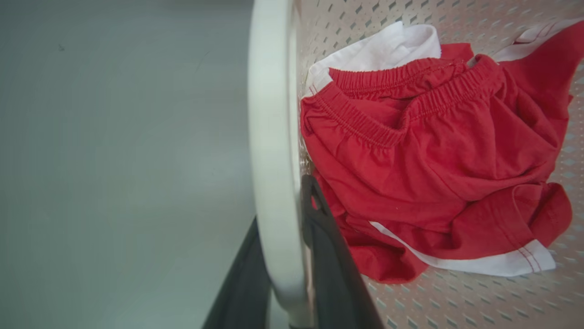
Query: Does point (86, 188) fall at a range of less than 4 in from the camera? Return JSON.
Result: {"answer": false}
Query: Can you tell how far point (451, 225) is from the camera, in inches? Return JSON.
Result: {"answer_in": 7.5}
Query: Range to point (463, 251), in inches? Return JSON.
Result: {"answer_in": 6.8}
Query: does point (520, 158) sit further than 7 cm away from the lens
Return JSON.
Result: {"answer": true}
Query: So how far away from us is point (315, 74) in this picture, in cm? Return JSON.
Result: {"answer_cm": 17.0}
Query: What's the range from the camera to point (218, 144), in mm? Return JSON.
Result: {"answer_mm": 232}
